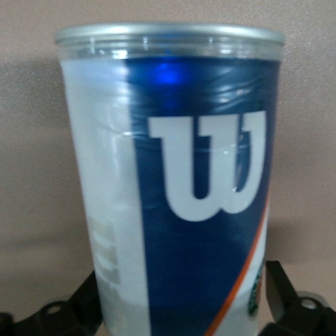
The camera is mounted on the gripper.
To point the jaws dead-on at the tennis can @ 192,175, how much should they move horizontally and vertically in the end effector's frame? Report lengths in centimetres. right by 0.5, then up by 6.6
